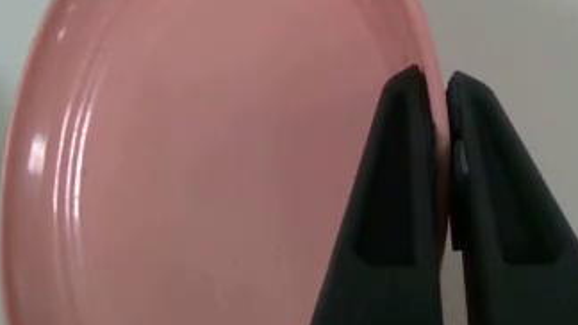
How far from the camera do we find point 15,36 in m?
0.30

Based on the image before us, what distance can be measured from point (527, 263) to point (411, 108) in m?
0.04

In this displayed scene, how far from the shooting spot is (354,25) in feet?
0.46

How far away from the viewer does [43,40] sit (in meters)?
0.20

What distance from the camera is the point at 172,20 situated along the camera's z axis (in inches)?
7.26

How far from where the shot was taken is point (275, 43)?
0.16 metres

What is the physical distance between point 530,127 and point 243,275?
0.329 feet

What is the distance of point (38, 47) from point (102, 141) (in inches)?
1.44

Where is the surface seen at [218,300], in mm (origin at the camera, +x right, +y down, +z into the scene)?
(-18, 37, 168)

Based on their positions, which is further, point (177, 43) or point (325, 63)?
point (177, 43)

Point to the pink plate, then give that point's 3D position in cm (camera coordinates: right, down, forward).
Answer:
(202, 124), at (-2.4, -1.1, 17.7)

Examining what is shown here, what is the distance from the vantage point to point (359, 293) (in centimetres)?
7.4

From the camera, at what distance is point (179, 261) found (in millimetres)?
180

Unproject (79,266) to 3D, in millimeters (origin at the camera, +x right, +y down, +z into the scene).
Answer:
(-65, 33, 204)

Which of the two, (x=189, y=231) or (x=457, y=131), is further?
(x=189, y=231)

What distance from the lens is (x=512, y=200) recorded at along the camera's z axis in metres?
0.09

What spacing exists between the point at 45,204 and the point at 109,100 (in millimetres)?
41

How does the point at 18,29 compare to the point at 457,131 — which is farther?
the point at 18,29
